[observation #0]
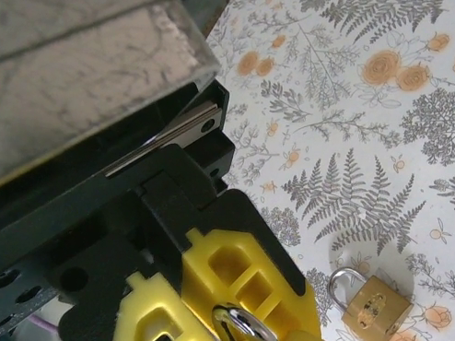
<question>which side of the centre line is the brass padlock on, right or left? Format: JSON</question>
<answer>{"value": "right"}</answer>
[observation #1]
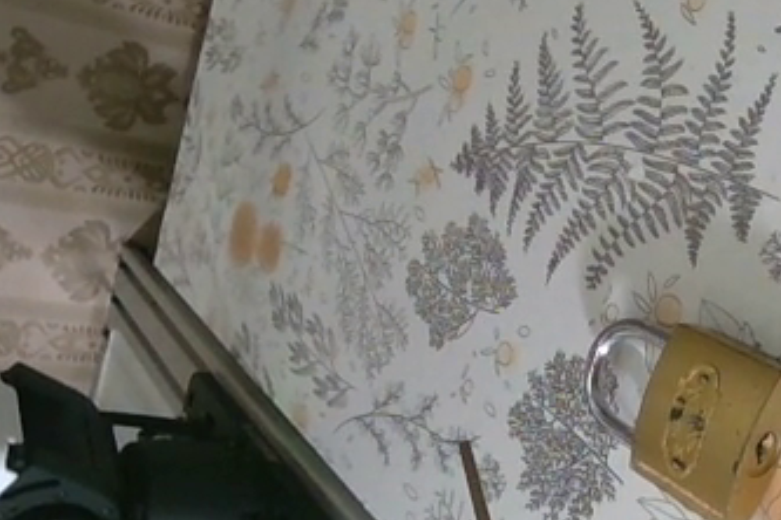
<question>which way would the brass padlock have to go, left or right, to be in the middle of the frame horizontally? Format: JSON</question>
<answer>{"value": "left"}</answer>
